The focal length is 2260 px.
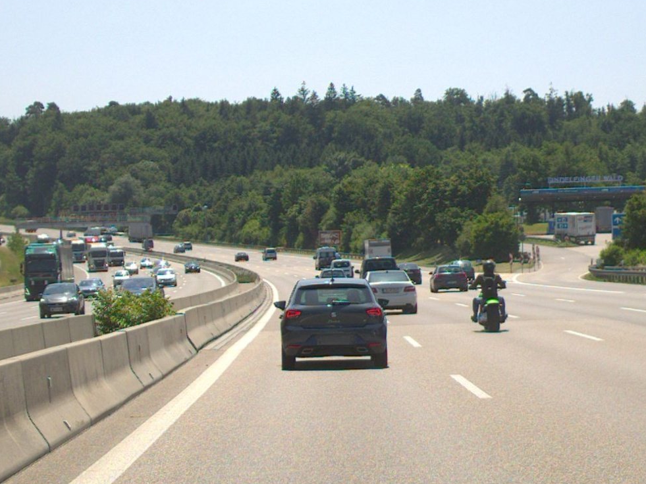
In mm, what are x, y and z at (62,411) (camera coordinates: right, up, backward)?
(-2350, -1529, -20384)

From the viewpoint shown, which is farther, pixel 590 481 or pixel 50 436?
pixel 50 436

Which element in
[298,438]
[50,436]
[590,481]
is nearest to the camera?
[590,481]

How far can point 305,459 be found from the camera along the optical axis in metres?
20.3

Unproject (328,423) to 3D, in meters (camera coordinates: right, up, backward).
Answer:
(0.07, -2.01, -25.03)

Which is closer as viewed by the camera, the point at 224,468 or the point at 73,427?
the point at 224,468

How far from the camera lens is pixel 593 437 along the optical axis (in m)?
22.1

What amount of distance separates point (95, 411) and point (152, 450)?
1.63 meters

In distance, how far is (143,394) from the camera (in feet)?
91.2

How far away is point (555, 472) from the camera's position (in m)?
18.4

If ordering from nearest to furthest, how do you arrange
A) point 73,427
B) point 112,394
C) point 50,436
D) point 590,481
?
point 590,481 → point 50,436 → point 73,427 → point 112,394

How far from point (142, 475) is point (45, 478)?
3.70 ft

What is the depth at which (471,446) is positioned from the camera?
69.5 ft

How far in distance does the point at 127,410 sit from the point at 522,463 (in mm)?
7066

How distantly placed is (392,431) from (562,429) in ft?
5.90

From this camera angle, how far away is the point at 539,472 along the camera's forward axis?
725 inches

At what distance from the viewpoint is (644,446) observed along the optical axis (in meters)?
20.9

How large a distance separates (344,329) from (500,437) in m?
12.0

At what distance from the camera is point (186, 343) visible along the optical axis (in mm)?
37277

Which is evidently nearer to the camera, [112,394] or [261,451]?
[261,451]

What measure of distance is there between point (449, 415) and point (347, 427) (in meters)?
2.22

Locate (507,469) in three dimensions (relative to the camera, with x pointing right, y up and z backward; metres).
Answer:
(1.53, -1.89, -18.74)

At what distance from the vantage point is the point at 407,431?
23.6 m
